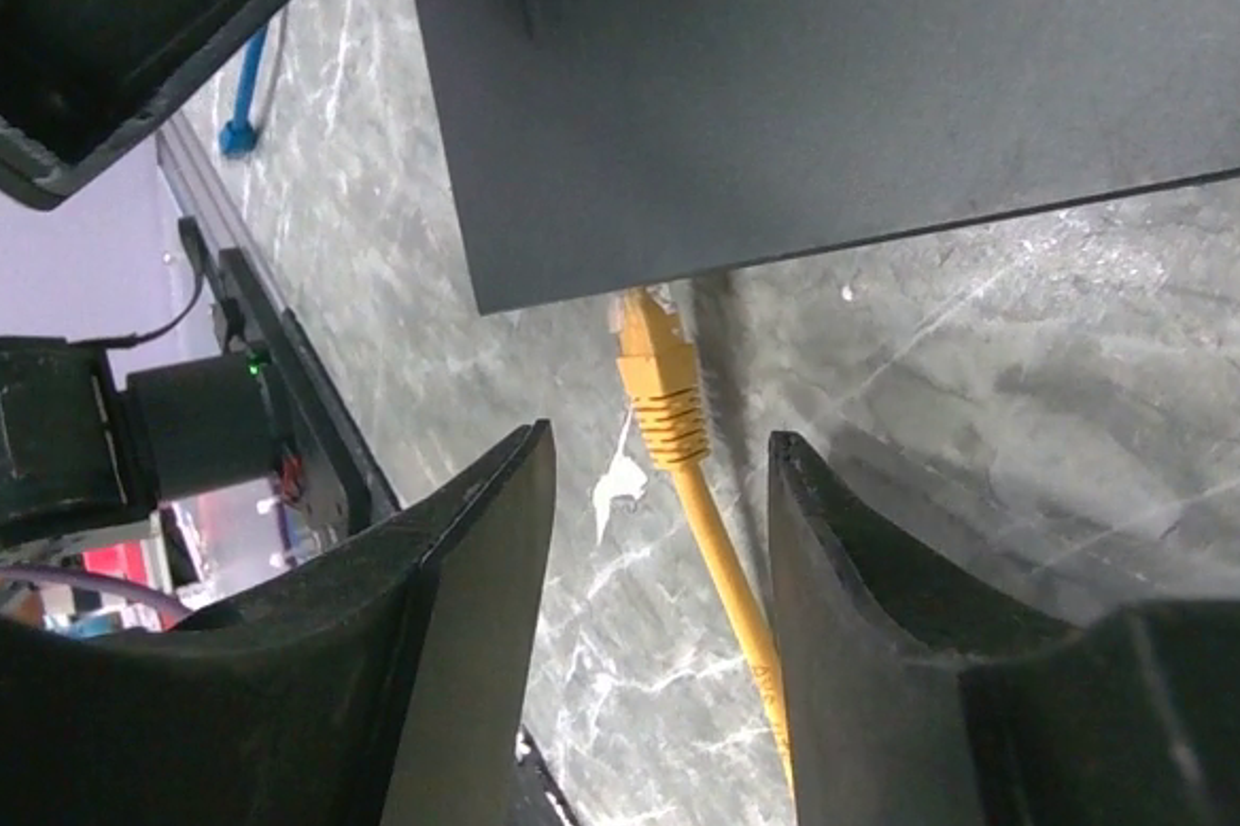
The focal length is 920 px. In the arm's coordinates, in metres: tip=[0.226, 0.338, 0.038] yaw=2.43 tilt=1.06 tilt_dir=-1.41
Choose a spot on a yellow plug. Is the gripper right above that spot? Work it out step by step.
Yellow plug: pixel (659, 362)
Going straight down, the gripper lands at: (774, 414)
Offset right in the picture ≈ -0.013 m
Offset up in the picture ≈ 0.010 m
Picture right, in the arm's axes = (cos(yaw), sin(yaw)) = (cos(2.43), sin(2.43)) = (-0.757, 0.653)
Picture up, in the arm's axes = (-sin(yaw), cos(yaw)) = (-0.653, -0.757)
Move = offset right · picture right + offset up · picture up = -0.013 · (-0.757, 0.653) + 0.010 · (-0.653, -0.757) = (0.003, -0.016) m
Target = tip + move = (0.226, 0.338) + (0.003, -0.016) = (0.229, 0.322) m
Distance to move = √(0.003² + (-0.016)²) = 0.016 m
Lined up (within 0.02 m)? 0.016 < 0.02, so yes
